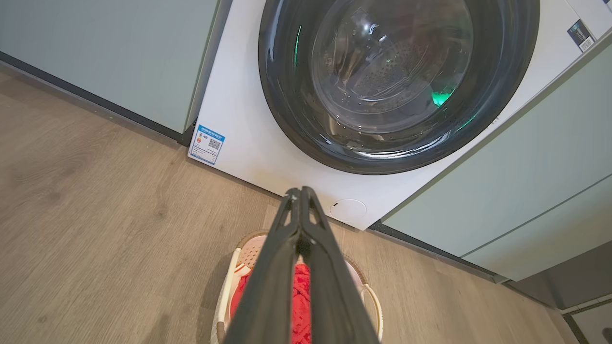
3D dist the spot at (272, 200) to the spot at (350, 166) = 28 centimetres
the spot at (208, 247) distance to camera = 54 centimetres
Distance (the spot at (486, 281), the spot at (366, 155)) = 98 centimetres
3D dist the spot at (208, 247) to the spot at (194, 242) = 3 centimetres
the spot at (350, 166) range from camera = 57 centimetres
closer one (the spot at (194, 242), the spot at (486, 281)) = the spot at (194, 242)
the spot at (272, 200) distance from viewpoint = 72 centimetres
